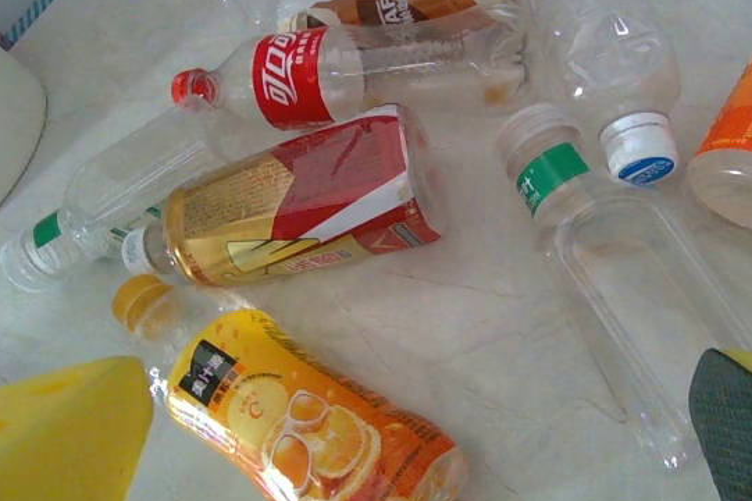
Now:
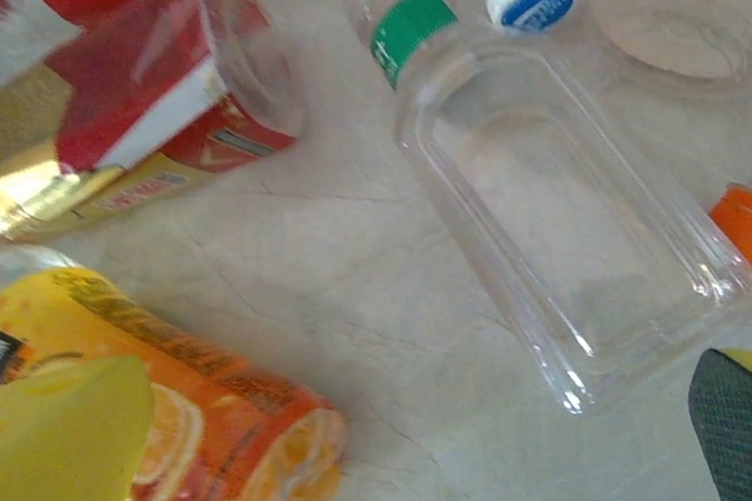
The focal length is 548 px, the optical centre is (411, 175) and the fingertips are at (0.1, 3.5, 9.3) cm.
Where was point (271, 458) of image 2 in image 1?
[428, 475]
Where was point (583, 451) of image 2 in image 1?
out of view
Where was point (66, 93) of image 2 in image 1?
[288, 180]
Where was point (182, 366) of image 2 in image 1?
[357, 397]
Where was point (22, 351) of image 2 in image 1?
[236, 367]
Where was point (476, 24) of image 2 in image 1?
[604, 176]
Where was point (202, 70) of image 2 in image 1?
[399, 179]
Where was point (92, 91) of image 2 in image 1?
[310, 181]
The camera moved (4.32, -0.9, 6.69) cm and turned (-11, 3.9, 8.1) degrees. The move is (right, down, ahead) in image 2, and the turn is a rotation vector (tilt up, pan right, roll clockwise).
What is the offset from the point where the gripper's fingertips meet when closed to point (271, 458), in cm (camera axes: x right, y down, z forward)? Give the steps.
In image 1: (428, 475)
Lens distortion: small
Corrected for the turn = (428, 475) rotated by (11, -3.9, -8.1) degrees = (422, 347)
Parallax in x = 422 - 271 = 151 px
Pixels from centre = 422 - 411 = 11 px
Depth = (focal length · move right - pixels from centre · move ahead) / parallax = (548 · 4.32 - 11 · 6.69) / 151 = (2367.36 - 73.59) / 151 = 2293.77 / 151 = 15.2 cm
Right of the camera = (x - centre x) · depth / focal length = (271 - 411) · 15.2 / 548 = -3.9 cm
Down from the camera = (y - centre y) · depth / focal length = (458 - 175) · 15.2 / 548 = 7.8 cm
From the fingertips = (right, down, depth) - fingertips = (-3.9, 7.8, 15.2) - (0.1, 3.5, 9.3) = (-4.0, 4.3, 5.9) cm
If I closed now, would that point be between the fingertips? no
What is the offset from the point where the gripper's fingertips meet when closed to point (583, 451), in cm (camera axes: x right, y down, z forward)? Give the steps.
In image 1: out of view, so can't triangulate
Depth ≈ 17.1 cm
Right of the camera = (x - centre x) · depth / focal length = (583 - 411) · 17.1 / 548 = 5.4 cm
Down from the camera = (y - centre y) · depth / focal length = (451 - 175) · 17.1 / 548 = 8.6 cm
From the fingertips = (right, down, depth) - fingertips = (5.4, 8.6, 17.1) - (0.1, 3.5, 9.3) = (5.3, 5.1, 7.8) cm
If I closed now, would that point be between the fingertips? no
